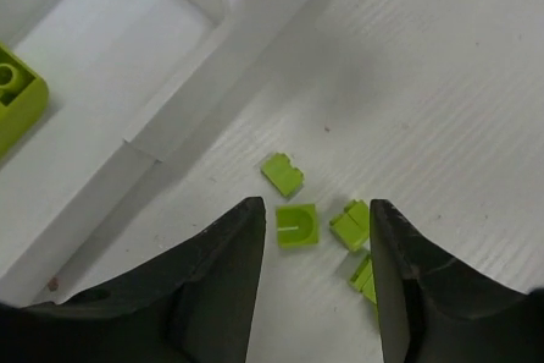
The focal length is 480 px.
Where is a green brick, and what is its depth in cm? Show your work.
Pixel: (297, 220)
Edge pixels: (277, 227), (319, 225)
Apparent span = √((319 - 277)² + (227 - 225)²) = 42 px
Physical span ≈ 1.7 cm
Distance = focal length · physical span / apparent span = 480 · 1.7 / 42 = 19.4 cm
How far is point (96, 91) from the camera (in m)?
0.19
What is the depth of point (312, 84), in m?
0.21
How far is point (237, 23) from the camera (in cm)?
16.2
